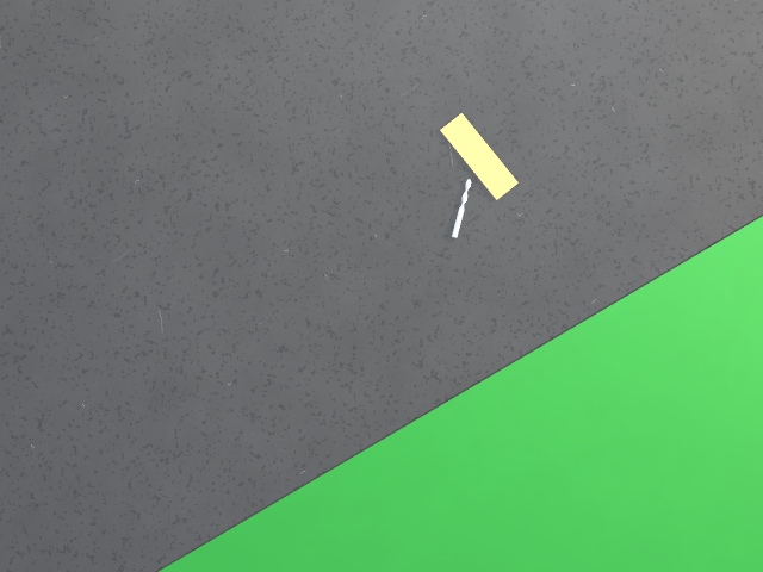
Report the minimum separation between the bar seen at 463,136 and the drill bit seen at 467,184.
about 0.3 in
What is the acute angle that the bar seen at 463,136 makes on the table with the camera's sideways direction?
about 52 degrees
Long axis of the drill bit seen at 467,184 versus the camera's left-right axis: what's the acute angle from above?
about 75 degrees
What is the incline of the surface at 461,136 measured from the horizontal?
about 0 degrees
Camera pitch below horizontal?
about 86 degrees
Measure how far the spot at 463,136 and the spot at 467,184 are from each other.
about 1.8 in
